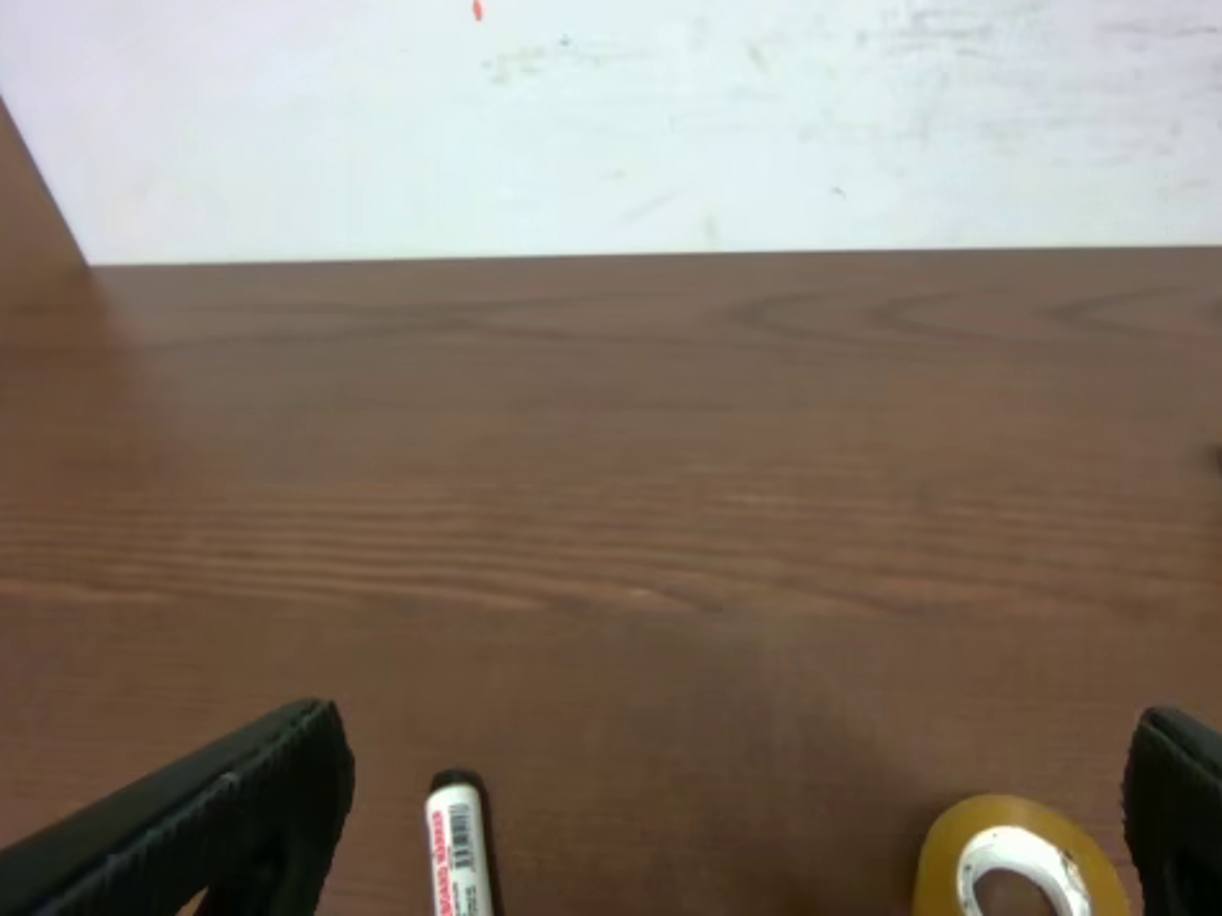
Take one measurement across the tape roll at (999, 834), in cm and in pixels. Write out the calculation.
Actual span ≈ 4.9 cm
Edges: (922, 855), (1104, 855)
Span in the image = 1104 - 922 = 182 px
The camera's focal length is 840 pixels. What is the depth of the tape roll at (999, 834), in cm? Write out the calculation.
Distance from the camera = focal length * actual span / span in the image = 840 * 4.9 / 182 = 22.6 cm
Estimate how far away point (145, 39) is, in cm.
54.8
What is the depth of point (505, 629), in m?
0.328
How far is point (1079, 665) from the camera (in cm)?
30.0
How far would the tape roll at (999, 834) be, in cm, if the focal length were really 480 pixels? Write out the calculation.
Distance from the camera = focal length * actual span / span in the image = 480 * 4.9 / 182 = 12.9 cm
